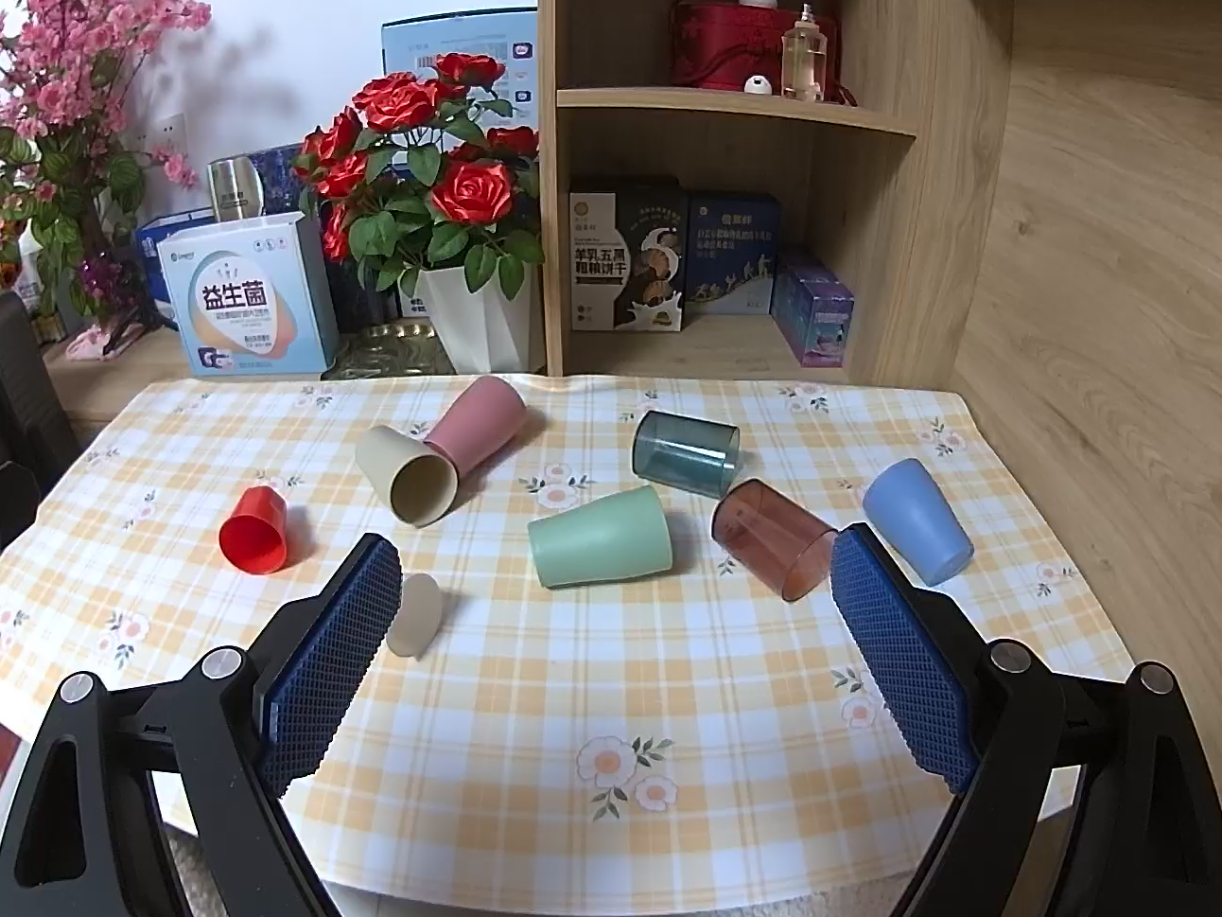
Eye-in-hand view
If the blue cup at x=905, y=502 were pushed sideways until it fit snugly against the pink cup at x=485, y=416, which way would it travel in the photo, left or right? Answer: left
So that the arms' paths don't cross, which object should the left-hand arm in the image handle, the blue cup at x=905, y=502 or the green cup at x=617, y=536? Answer: the green cup
Gust hitting the red cup at x=253, y=540 on its outward-facing side: would it move right or left in the photo? Answer: right
Suppose the image were accidentally flipped horizontally. Would the green cup at x=617, y=536 then show up to the right or left of the red cup at x=253, y=540? Answer: left
